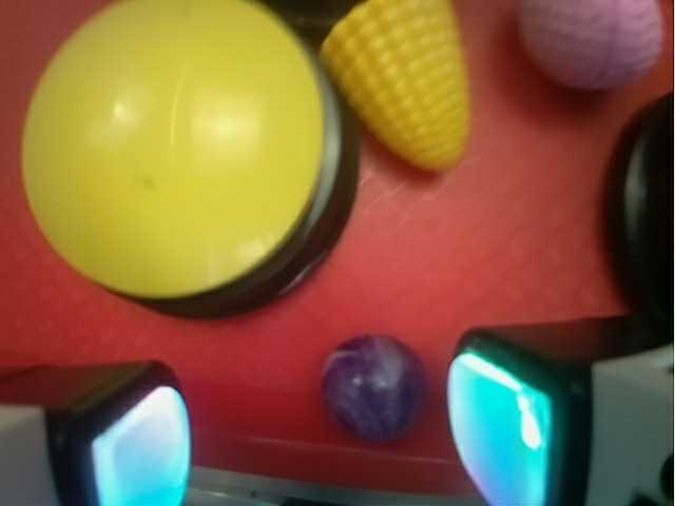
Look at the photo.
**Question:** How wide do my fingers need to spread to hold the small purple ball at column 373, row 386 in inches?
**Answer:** 1.0 inches

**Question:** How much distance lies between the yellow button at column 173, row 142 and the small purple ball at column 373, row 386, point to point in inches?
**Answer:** 2.6 inches

